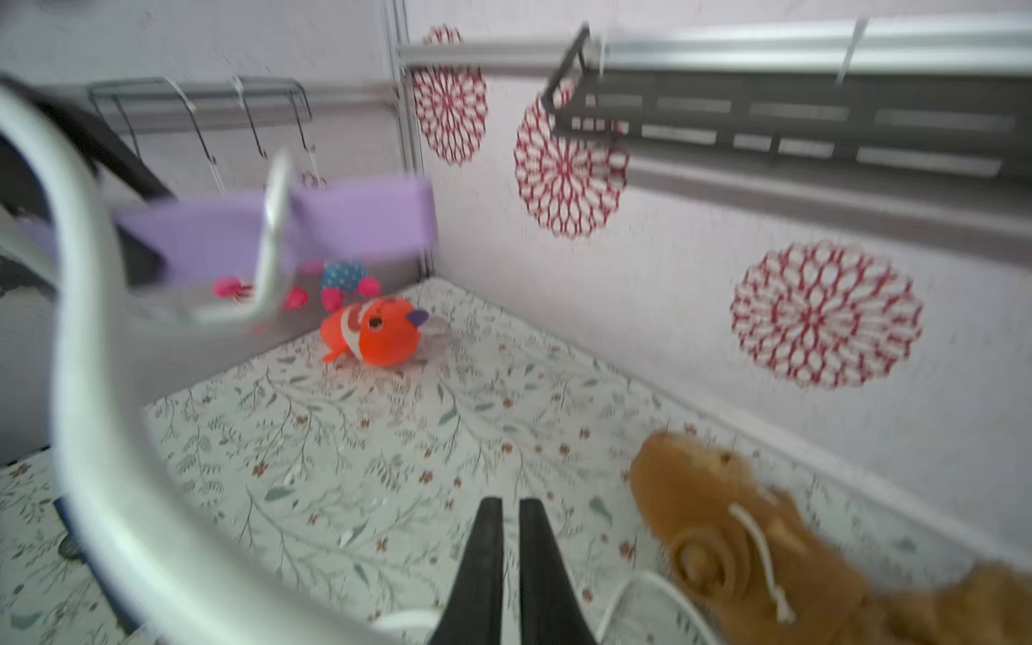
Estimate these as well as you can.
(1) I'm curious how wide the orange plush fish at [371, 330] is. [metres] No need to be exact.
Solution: Around 0.10m, I'd say.
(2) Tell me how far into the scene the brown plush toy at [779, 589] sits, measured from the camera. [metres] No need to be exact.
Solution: 0.26m or so.
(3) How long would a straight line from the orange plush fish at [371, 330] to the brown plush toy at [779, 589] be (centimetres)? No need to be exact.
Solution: Looks like 52cm.
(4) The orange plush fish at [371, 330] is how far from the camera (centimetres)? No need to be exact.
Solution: The camera is 54cm from the orange plush fish at [371, 330].
